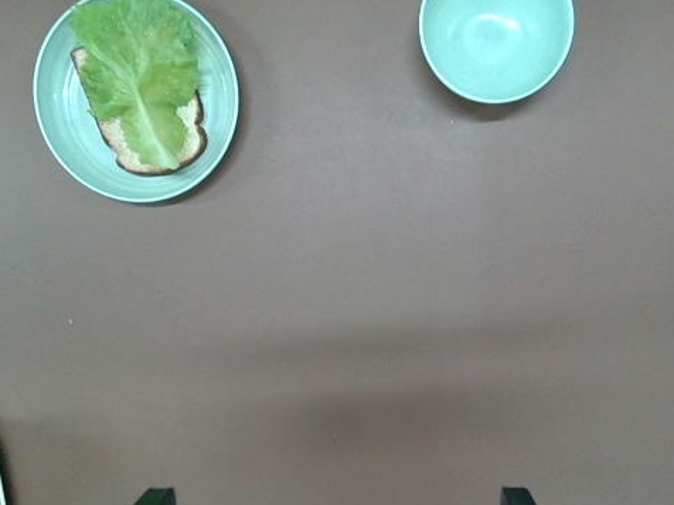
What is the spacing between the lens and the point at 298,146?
0.56m

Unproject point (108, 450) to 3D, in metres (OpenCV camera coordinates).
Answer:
(-0.252, 0.219, 0.605)

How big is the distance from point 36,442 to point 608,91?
0.71m

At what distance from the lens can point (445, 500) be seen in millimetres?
565

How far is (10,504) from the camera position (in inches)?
24.42

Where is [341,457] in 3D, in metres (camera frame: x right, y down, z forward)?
(0.005, 0.220, 0.574)

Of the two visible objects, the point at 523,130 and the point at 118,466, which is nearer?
the point at 523,130

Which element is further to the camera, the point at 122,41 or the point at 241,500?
the point at 241,500

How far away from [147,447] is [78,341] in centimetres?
13.7

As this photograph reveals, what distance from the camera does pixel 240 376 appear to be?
1.910 feet

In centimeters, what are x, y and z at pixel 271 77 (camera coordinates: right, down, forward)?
(-6.5, -17.4, 56.4)

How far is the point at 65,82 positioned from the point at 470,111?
0.40m

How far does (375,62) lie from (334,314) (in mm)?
254

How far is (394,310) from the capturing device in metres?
0.56

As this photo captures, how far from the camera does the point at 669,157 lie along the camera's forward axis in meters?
0.52

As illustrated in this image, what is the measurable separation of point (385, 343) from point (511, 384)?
13.8cm

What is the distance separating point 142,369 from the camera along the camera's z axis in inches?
23.42

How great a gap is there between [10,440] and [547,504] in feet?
1.95

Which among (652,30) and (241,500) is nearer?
(652,30)

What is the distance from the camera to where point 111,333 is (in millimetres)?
597

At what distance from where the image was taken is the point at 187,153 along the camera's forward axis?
55.7cm
